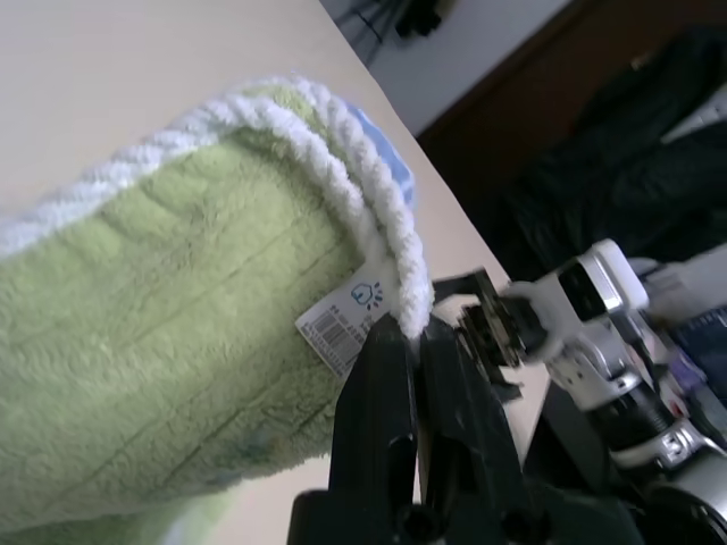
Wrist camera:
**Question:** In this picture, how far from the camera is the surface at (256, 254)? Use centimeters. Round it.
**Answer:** around 12 centimeters

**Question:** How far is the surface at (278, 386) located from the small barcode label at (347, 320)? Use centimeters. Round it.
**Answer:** around 3 centimeters

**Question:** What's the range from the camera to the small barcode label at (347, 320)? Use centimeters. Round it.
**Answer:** around 12 centimeters

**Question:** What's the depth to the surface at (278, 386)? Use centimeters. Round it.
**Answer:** around 12 centimeters

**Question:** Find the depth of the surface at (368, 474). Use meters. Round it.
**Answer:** around 0.07 meters

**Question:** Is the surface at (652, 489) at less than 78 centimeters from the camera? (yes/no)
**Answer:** yes

